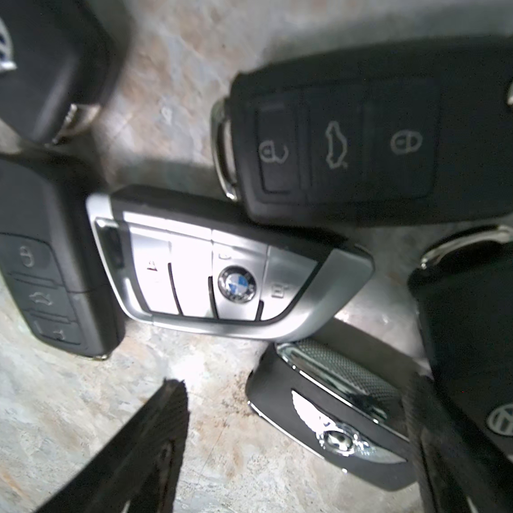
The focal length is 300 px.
Q1. Give me a length estimate for the silver key at <226, 279>.
1) 32 millimetres
2) 48 millimetres
3) 74 millimetres
A1. 3) 74 millimetres

Q2. Give your best guess for how wide the silver key at <226, 279> is.
1) 64 millimetres
2) 37 millimetres
3) 196 millimetres
4) 112 millimetres
A2. 2) 37 millimetres

Q3. Not the pixel distance, the real one: how far is the silver key at <226, 279> from the winged chrome badge at <338, 438>?
1) 62 millimetres
2) 14 millimetres
3) 130 millimetres
4) 30 millimetres
A3. 1) 62 millimetres

